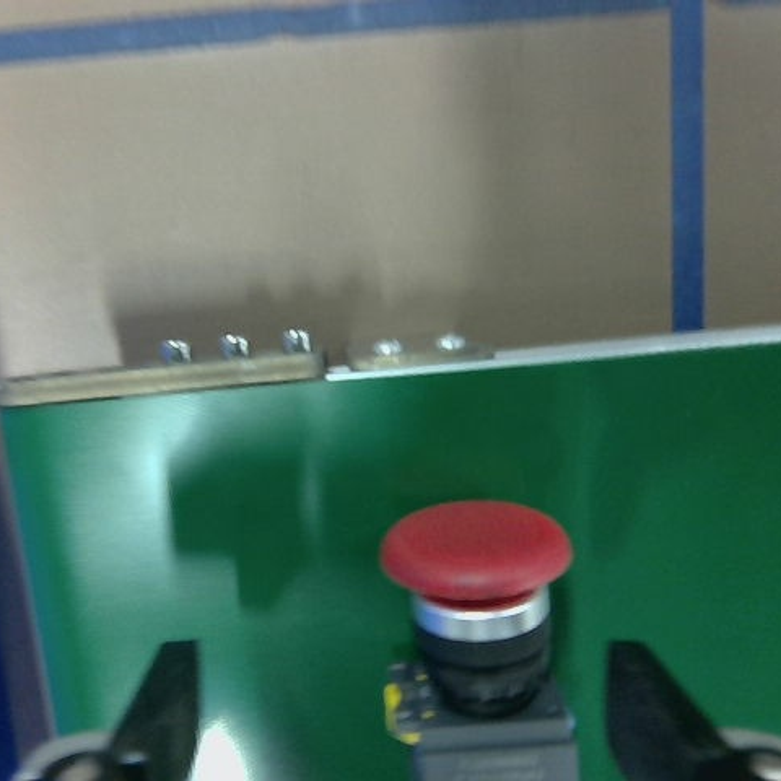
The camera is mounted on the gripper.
I'm curious how wide the red-capped button at (454, 552) is.
=> A gripper closing on the red-capped button at (454, 552) needs an opening of about 0.025 m.
Along the viewing direction, how far away is the red-capped button at (454, 552)?
=> The distance from the camera to the red-capped button at (454, 552) comes out to 0.181 m.
longest dimension the red-capped button at (454, 552)
=> The object referred to as the red-capped button at (454, 552) is roughly 0.047 m long.
